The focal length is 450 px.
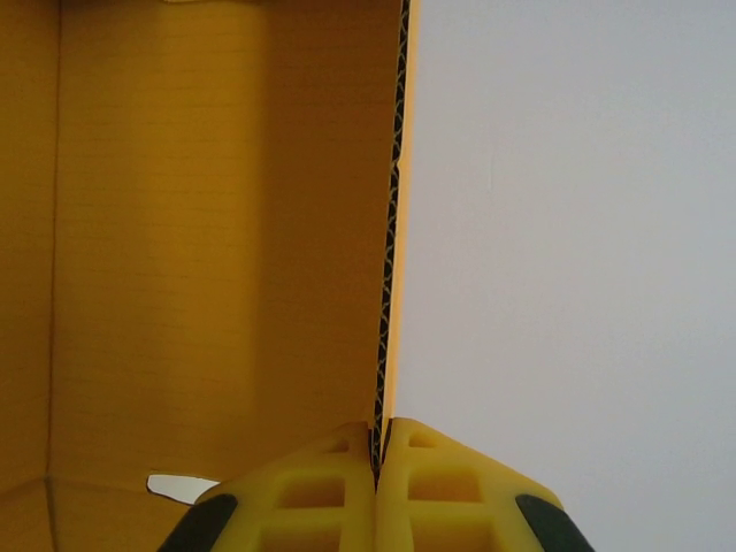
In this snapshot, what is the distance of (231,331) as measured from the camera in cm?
14.4

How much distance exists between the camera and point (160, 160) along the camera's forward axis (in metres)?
0.140

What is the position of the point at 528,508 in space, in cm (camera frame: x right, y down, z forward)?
(2.2, 3.2, 6.1)

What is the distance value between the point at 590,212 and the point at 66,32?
219 mm

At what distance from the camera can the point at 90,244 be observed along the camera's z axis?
5.66 inches

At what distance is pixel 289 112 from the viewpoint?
13.6 cm

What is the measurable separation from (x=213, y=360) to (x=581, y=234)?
174 mm

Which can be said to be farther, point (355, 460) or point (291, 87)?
point (291, 87)

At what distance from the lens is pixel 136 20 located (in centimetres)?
13.7

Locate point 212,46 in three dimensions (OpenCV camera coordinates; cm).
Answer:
(-4.8, -7.0, 13.6)

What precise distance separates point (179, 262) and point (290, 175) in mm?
45

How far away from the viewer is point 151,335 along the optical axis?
14.5cm

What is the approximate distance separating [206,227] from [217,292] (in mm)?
21

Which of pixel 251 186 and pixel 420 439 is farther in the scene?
pixel 251 186

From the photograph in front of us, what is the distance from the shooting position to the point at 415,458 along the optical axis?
74mm

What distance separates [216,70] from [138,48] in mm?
25

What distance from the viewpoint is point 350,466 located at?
0.241 feet

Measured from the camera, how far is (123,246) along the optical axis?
0.468 feet

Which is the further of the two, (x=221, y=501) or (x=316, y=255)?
(x=316, y=255)

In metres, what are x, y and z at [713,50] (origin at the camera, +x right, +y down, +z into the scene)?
(0.155, -0.102, 0.201)

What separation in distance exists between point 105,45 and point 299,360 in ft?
0.377
